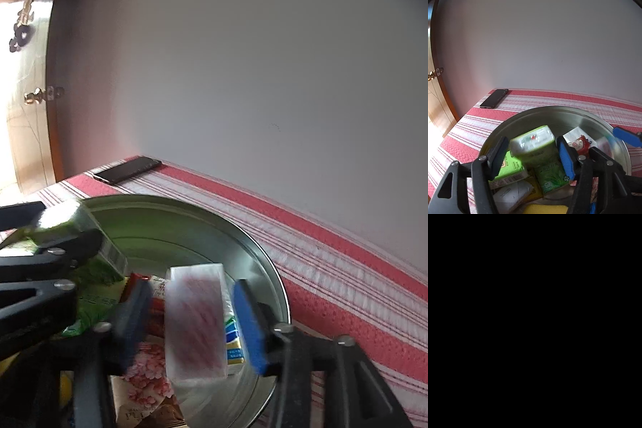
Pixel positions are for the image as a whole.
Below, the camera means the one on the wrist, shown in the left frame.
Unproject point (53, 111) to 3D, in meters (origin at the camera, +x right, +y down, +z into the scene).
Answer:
(-0.554, -0.383, 0.572)

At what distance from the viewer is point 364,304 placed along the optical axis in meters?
0.22

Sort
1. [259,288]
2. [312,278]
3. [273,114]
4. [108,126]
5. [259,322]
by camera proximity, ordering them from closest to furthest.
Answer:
1. [259,322]
2. [259,288]
3. [312,278]
4. [273,114]
5. [108,126]

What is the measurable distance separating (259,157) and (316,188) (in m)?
0.13

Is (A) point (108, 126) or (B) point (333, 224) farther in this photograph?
(A) point (108, 126)

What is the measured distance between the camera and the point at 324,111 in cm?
32.6

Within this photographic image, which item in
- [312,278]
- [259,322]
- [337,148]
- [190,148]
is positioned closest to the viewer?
[259,322]

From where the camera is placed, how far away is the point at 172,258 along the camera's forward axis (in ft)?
0.73

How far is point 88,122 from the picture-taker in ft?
2.12

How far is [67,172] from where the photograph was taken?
773 millimetres

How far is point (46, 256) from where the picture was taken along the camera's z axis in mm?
71

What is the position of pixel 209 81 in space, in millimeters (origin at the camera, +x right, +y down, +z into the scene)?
(-2, -279, 406)

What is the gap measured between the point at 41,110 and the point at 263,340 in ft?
2.96

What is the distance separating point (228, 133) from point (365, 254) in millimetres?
351

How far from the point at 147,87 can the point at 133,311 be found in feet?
1.84

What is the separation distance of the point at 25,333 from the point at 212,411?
0.14 metres

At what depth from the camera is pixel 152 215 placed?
22.5 cm

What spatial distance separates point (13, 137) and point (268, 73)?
128.4cm

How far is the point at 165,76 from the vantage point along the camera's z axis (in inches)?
17.63

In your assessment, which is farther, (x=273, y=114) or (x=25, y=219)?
(x=273, y=114)

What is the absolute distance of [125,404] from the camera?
0.293 ft

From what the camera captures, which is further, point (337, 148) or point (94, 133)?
point (94, 133)

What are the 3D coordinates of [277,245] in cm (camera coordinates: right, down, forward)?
(9.1, 4.4, 30.6)
